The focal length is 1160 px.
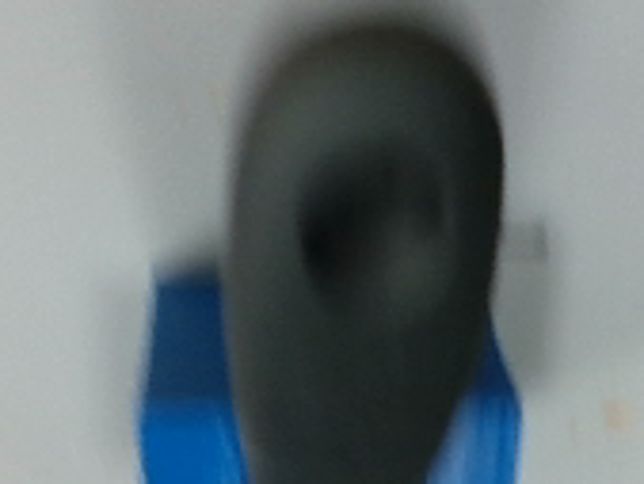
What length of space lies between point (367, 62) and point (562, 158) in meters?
0.089

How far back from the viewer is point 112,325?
7.43 inches

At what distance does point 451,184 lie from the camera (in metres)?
0.094

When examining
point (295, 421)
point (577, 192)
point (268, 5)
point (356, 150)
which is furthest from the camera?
point (577, 192)

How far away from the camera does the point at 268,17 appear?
15.4 cm

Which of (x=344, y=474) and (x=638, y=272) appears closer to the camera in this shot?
(x=344, y=474)

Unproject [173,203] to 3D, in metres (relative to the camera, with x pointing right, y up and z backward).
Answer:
(-0.022, 0.006, -0.173)

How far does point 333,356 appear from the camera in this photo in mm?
106

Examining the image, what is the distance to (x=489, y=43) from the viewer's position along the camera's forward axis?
0.159 m

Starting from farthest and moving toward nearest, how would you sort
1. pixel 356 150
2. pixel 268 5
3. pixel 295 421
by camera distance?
pixel 268 5
pixel 295 421
pixel 356 150

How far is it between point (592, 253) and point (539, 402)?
1.43 inches

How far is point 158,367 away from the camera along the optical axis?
161mm

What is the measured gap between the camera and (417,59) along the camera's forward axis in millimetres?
90

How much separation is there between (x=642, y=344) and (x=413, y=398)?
10.0 cm

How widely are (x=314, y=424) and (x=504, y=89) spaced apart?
0.069m

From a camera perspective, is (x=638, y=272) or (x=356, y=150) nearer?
(x=356, y=150)

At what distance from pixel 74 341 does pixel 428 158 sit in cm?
11.1

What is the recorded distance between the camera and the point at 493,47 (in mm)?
159

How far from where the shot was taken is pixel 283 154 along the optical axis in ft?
0.304

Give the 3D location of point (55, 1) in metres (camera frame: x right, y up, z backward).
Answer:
(-0.033, 0.030, -0.151)

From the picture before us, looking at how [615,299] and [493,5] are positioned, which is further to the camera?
[615,299]

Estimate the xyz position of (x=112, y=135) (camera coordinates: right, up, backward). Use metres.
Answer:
(-0.029, 0.015, -0.165)

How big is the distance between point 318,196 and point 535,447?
0.137 metres
